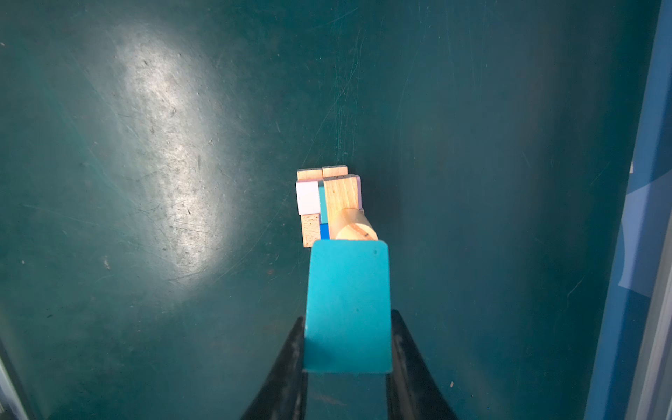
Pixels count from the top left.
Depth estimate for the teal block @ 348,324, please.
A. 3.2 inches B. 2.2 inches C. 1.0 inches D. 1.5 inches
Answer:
A
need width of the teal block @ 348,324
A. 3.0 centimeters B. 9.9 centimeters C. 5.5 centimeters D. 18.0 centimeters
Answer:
A
